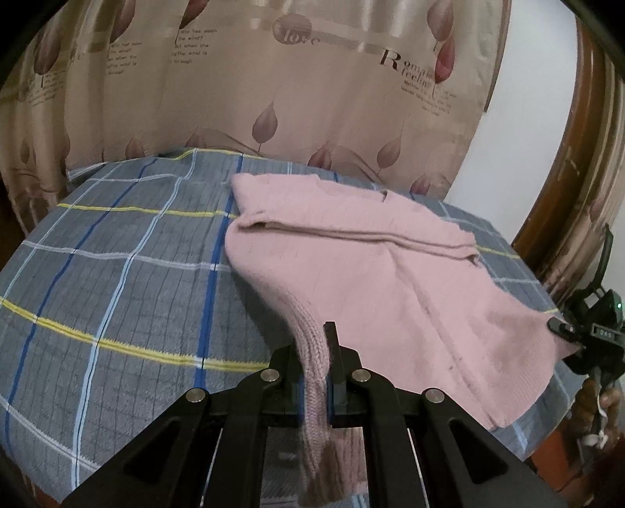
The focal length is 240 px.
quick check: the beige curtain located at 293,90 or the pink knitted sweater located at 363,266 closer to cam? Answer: the pink knitted sweater
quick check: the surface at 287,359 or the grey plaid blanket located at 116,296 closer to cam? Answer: the surface at 287,359
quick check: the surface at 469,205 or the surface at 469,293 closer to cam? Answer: the surface at 469,293
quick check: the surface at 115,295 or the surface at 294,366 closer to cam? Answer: the surface at 294,366
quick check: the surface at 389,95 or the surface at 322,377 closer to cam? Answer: the surface at 322,377
